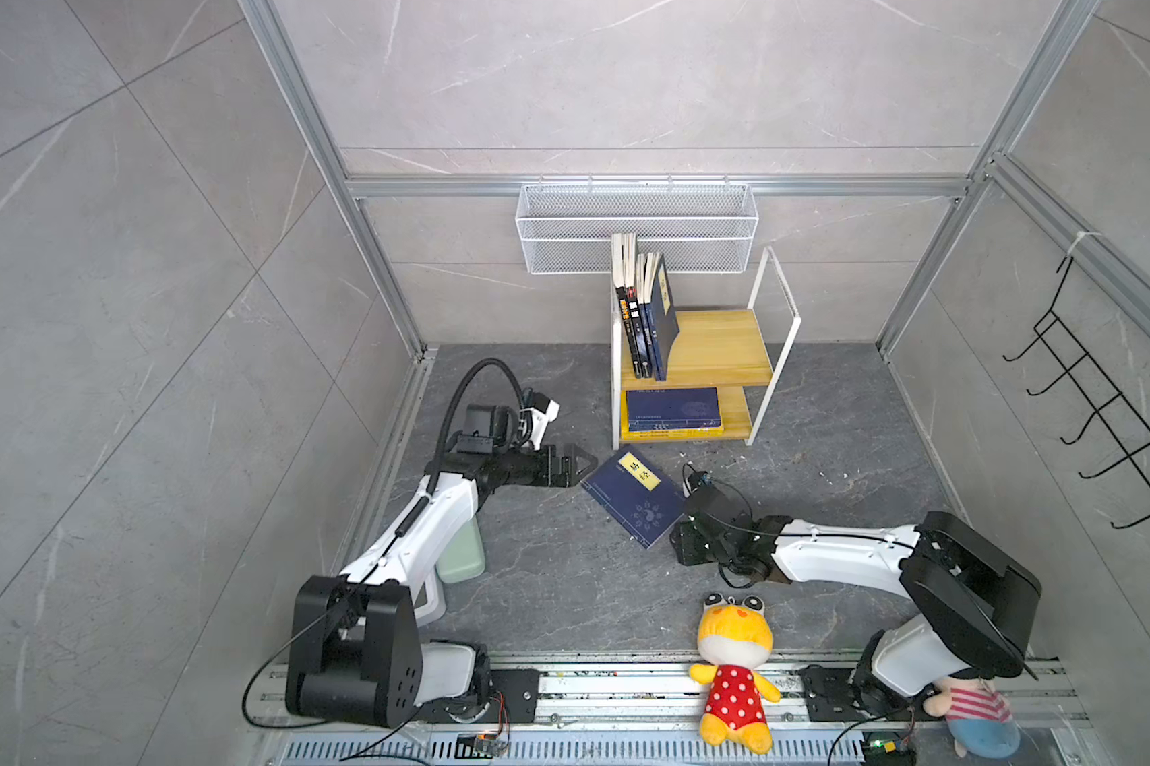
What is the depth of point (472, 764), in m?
0.718
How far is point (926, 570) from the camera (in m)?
0.456
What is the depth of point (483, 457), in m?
0.637
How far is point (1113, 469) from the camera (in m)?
0.676
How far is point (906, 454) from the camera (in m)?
1.043
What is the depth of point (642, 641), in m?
0.807
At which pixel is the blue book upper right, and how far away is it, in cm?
(646, 263), 81.6 cm
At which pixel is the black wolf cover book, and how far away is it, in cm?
(636, 316), 77.7 cm
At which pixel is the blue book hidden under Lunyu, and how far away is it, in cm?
(678, 407), 99.0 cm
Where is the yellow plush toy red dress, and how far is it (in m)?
(734, 636), 0.732 m
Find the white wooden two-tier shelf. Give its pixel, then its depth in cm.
(677, 374), 89.9 cm
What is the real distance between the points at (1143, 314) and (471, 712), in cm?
105.7
